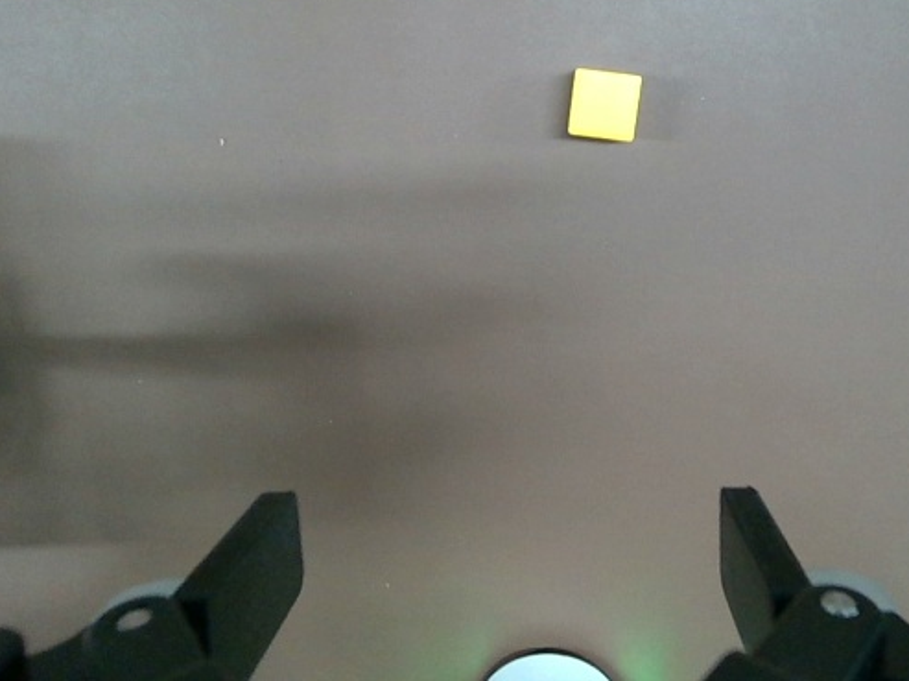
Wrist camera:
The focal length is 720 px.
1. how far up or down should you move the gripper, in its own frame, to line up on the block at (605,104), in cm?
It's 11.9 cm up in the gripper's frame.
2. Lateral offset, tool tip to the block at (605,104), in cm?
My estimate is 5.1 cm right.
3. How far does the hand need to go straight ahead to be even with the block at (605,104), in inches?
Close to 15.6 in.
